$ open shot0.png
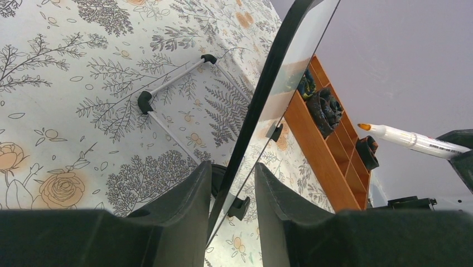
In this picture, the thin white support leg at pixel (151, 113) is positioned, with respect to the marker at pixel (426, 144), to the left.
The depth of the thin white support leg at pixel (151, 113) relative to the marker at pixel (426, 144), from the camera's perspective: farther.
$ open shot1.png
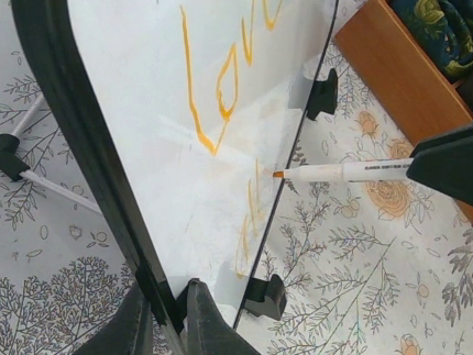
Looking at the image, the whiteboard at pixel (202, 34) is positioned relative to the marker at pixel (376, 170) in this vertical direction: up.
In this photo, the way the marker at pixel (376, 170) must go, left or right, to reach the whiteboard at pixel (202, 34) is left.
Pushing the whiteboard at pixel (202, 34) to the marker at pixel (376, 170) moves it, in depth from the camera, farther
